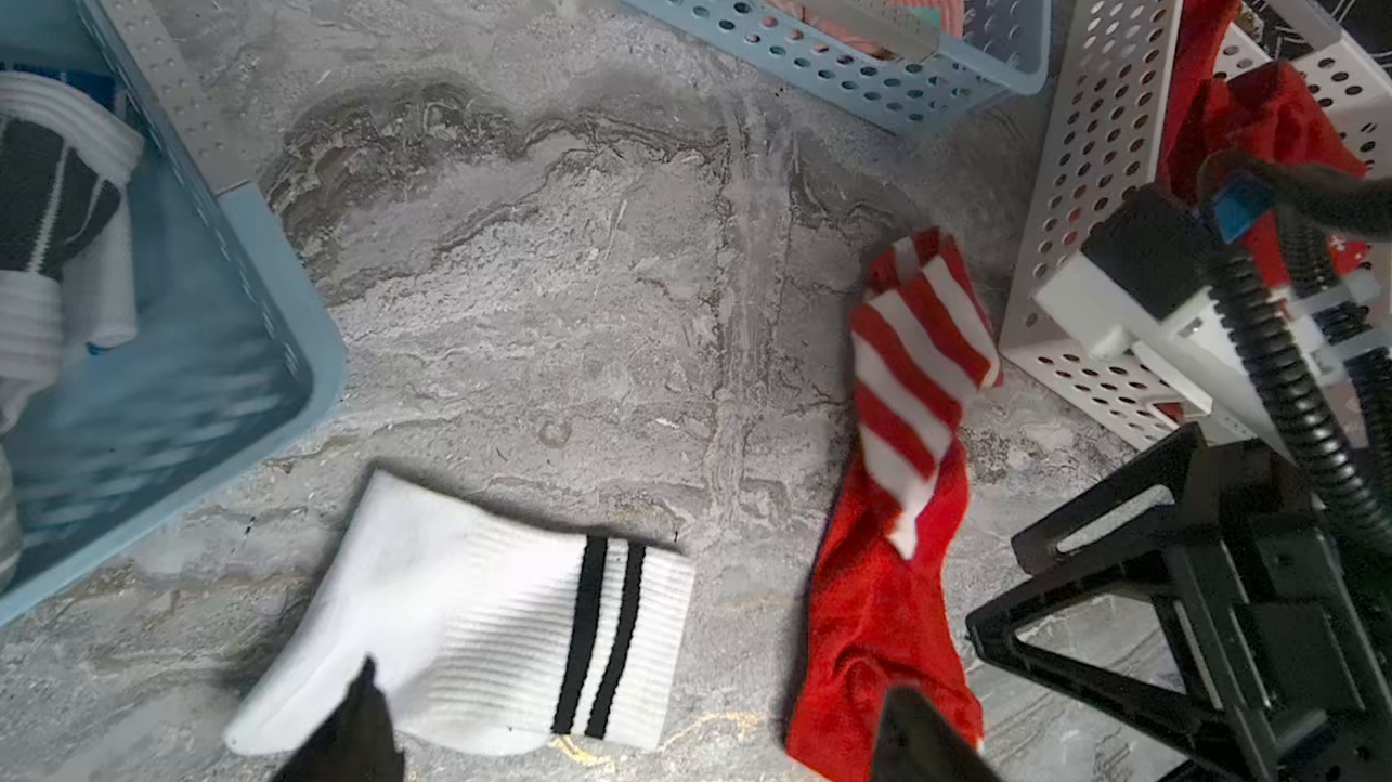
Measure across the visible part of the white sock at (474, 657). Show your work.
True span ≈ 14.2 cm
Edge pixels: (308, 611), (665, 710)
Span in pixels = √((665 - 308)² + (710 - 611)²) = 370 px
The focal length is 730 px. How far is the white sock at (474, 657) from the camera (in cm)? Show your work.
Depth = focal length × true span / span in pixels = 730 × 14.2 / 370 = 28.0 cm
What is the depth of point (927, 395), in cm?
36.6
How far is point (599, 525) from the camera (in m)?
0.310
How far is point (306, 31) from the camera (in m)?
0.303
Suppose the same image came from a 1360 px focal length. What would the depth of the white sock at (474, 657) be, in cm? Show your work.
Depth = focal length × true span / span in pixels = 1360 × 14.2 / 370 = 52.2 cm
